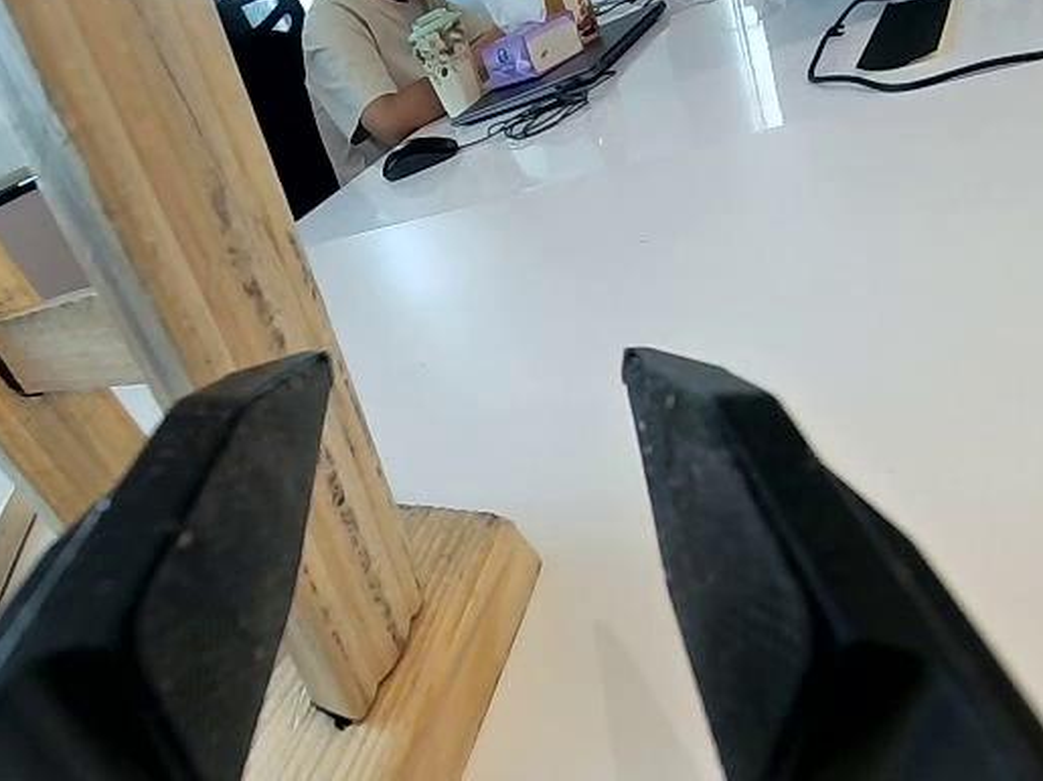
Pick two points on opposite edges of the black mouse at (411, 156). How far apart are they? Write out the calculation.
Actual span ~ 9.5 cm
Opposite edges: (383, 169), (450, 140)
Apparent span = sqrt((450 - 383)**2 + (169 - 140)**2) = 73 px
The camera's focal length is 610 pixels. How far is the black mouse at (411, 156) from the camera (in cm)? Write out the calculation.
Depth = focal length * actual span / apparent span = 610 * 9.5 / 73 = 79.4 cm
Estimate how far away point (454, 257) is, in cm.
46.5
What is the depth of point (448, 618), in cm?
17.0
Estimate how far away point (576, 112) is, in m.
0.693
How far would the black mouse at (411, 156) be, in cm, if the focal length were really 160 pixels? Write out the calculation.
Depth = focal length * actual span / apparent span = 160 * 9.5 / 73 = 20.8 cm
